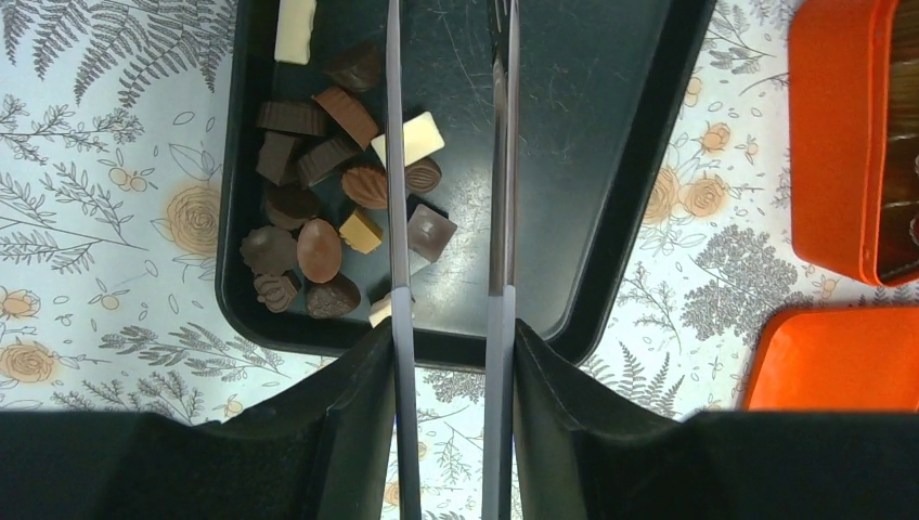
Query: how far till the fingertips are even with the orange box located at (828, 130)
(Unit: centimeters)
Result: 16.5 cm forward.
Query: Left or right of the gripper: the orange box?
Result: Right, no doubt.
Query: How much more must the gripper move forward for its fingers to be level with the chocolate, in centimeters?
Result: The chocolate: 9.6 cm.
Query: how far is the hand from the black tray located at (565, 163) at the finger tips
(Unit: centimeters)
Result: approx 17.8 cm
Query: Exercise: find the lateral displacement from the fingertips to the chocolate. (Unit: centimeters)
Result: Best guess: 8.1 cm to the left.
